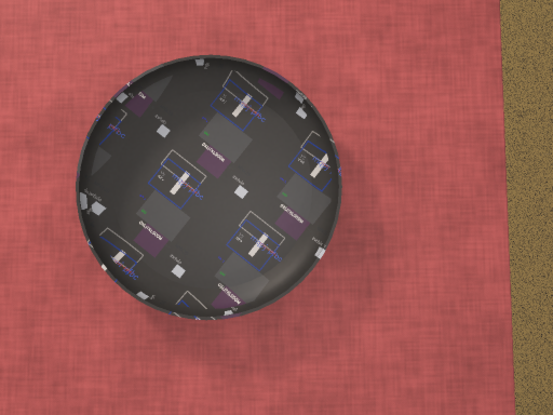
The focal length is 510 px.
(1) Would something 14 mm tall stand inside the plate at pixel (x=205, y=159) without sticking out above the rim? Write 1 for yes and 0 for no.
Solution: 1
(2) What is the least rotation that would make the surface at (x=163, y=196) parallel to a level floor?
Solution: 0°
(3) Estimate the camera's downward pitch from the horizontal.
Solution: 86°
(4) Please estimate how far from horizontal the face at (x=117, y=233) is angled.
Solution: 26°
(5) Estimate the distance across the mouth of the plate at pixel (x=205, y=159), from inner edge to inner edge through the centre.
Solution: 271 mm
